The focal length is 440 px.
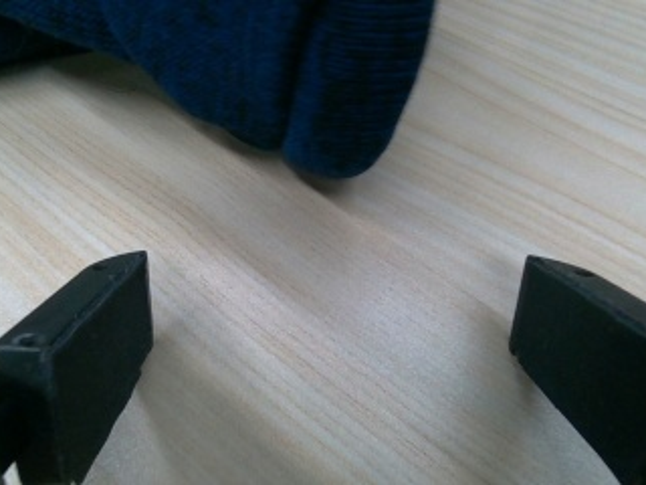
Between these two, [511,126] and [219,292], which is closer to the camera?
[219,292]

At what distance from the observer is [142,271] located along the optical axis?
0.077 meters

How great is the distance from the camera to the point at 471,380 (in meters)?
0.101

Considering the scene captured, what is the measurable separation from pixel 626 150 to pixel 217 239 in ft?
0.405

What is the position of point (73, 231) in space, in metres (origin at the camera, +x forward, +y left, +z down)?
(0.112, 0.066, -0.003)

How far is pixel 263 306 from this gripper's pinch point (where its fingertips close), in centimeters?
1.8

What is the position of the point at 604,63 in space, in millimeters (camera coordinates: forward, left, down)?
(156, -95, -61)

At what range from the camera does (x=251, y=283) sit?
0.355 ft

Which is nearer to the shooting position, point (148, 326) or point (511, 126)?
point (148, 326)

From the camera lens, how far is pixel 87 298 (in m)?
0.060

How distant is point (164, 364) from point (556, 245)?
0.103 m

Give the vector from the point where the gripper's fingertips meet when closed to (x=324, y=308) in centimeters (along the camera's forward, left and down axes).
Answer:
(-0.6, 0.0, 0.9)

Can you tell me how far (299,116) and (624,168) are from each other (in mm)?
98

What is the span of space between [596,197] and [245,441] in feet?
0.373

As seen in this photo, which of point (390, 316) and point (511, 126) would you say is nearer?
point (390, 316)

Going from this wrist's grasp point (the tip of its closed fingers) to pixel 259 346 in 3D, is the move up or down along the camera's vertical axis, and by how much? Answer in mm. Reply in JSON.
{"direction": "down", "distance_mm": 18}

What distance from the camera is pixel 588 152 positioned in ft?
0.446

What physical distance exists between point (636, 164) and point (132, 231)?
0.476 ft

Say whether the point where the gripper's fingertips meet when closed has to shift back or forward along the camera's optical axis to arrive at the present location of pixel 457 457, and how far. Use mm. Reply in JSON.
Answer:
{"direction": "back", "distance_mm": 19}

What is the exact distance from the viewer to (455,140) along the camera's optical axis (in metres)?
0.135

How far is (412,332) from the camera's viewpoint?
0.106 metres

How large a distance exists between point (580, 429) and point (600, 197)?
3.06 inches

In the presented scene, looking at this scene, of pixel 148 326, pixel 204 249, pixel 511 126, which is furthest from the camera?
pixel 511 126

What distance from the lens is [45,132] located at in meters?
0.126

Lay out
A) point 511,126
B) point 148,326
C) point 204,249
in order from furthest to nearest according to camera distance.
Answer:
point 511,126 > point 204,249 > point 148,326

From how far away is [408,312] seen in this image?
10.8cm

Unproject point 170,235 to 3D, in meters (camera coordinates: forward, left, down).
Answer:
(0.113, 0.040, -0.002)
